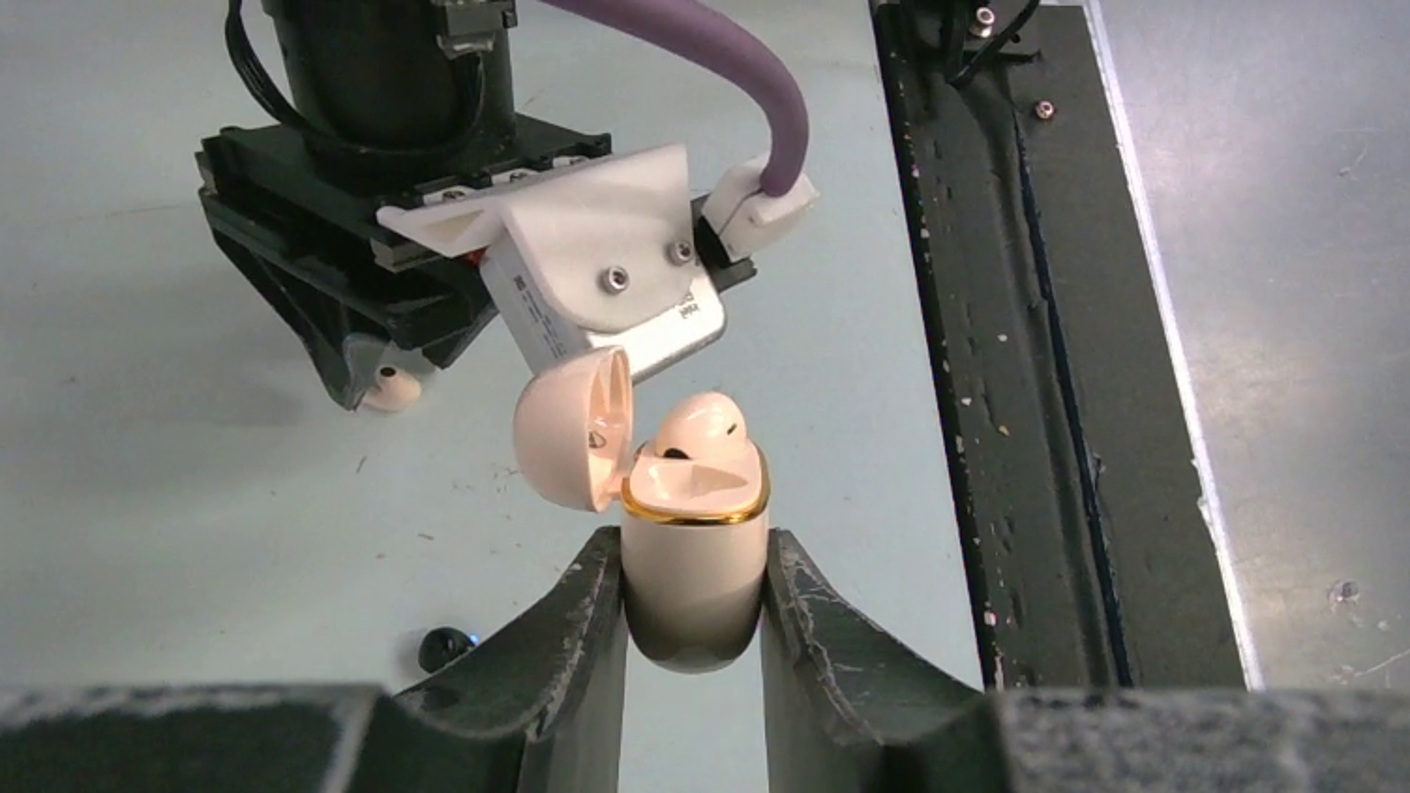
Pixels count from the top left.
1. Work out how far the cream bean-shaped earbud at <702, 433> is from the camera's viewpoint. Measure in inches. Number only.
4.7
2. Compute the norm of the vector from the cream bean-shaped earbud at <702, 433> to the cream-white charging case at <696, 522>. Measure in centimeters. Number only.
1.4
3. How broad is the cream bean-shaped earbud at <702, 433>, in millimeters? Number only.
13
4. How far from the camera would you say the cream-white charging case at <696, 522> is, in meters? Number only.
0.114
